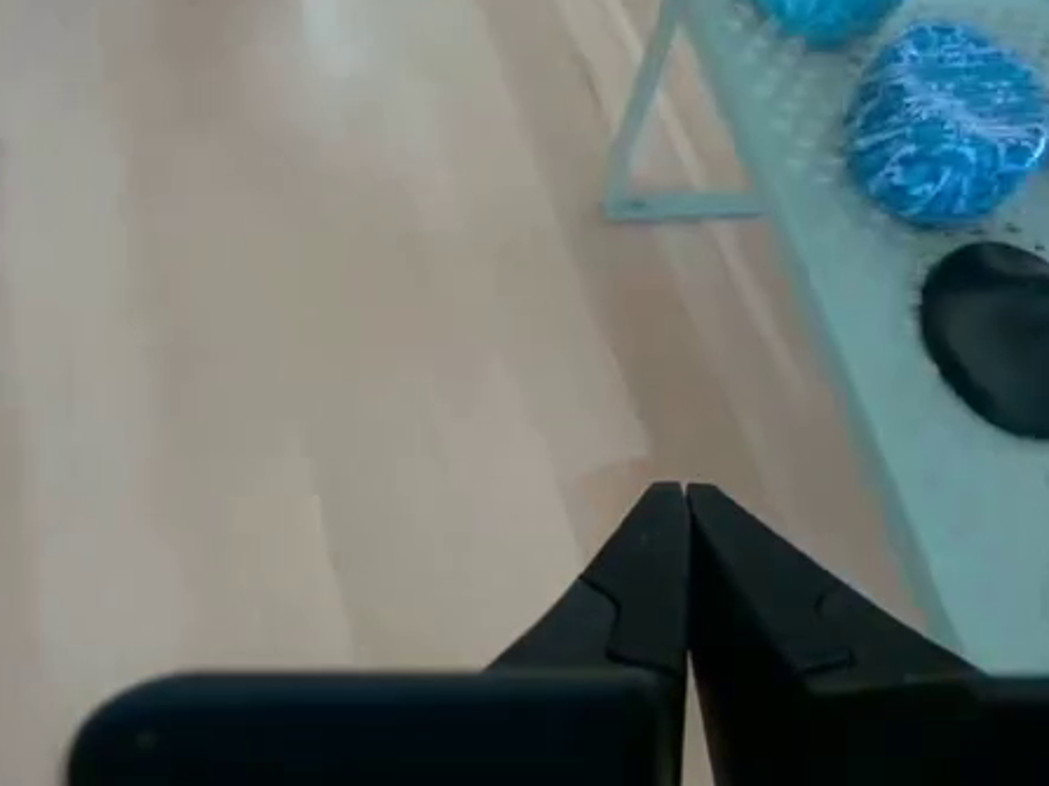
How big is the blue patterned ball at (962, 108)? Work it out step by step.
Physical span ≈ 6.5 cm
Endpoints: (874, 197), (1015, 56)
Span in pixels = √((1015 - 874)² + (197 - 56)²) = 199 px
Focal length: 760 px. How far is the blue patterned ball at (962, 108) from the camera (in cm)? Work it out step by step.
Distance from the camera = focal length × physical span / span in pixels = 760 × 6.5 / 199 = 24.8 cm
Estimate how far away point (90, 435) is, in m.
0.281
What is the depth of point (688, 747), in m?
0.295
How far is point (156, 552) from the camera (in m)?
0.271
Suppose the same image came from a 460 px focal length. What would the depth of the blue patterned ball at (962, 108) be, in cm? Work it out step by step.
Distance from the camera = focal length × physical span / span in pixels = 460 × 6.5 / 199 = 15.0 cm
